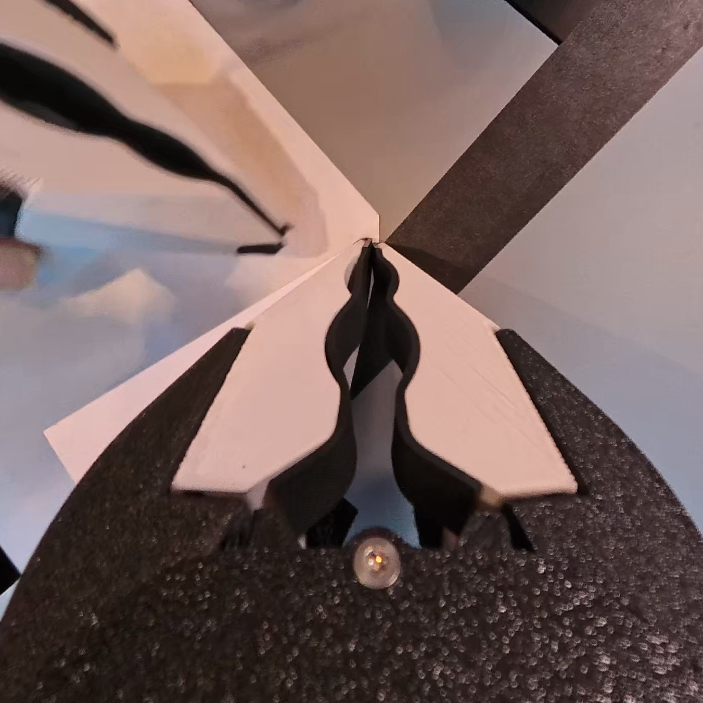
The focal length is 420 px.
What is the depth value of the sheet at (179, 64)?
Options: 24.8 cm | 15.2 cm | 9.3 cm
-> 15.2 cm
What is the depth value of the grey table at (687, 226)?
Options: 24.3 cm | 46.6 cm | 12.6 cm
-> 12.6 cm
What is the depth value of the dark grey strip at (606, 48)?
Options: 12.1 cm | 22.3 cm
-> 12.1 cm
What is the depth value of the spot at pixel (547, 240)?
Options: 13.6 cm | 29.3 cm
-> 13.6 cm
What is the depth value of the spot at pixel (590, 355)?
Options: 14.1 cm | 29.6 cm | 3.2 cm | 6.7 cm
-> 14.1 cm
